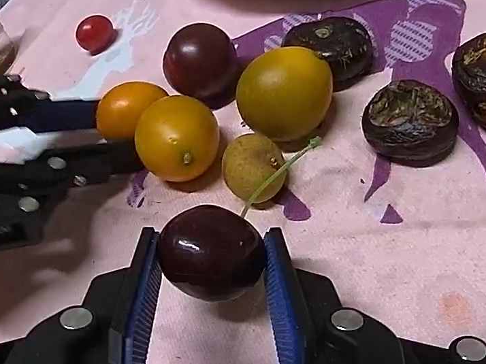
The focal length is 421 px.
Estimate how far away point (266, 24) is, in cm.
24.2
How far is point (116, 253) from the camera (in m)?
0.174
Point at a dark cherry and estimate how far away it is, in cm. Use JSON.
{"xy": [211, 254], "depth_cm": 10.8}
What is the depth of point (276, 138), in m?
0.170
